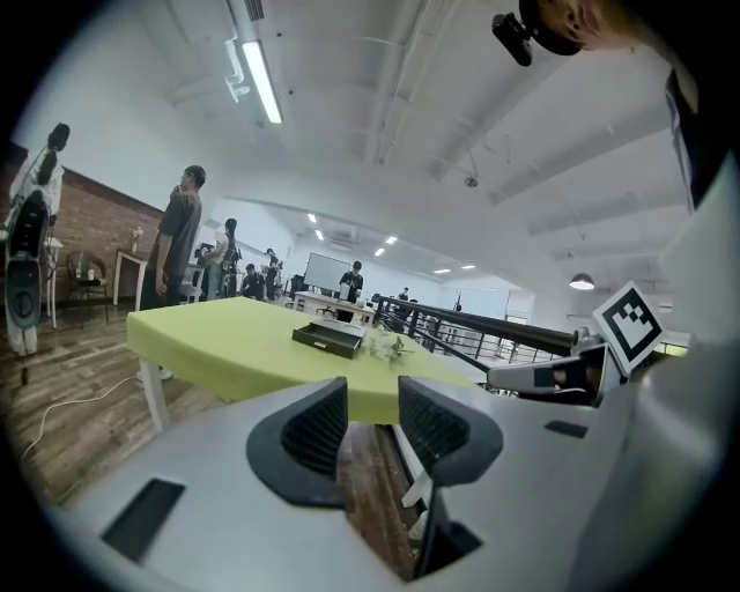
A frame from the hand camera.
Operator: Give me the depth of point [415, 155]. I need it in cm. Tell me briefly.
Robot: Measured from the camera, point [415, 155] is 243.1 cm away.
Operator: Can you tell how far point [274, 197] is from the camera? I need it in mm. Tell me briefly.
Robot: The z-distance from the camera to point [274, 197] is 2558 mm.
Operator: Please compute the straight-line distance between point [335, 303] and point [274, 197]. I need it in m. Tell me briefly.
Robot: The direct distance between point [335, 303] and point [274, 197] works out to 2.143 m.
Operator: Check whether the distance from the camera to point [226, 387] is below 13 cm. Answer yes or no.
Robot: no
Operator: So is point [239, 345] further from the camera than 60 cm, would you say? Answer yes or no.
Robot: no
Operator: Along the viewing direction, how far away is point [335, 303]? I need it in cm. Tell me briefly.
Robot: Point [335, 303] sits 246.7 cm from the camera.
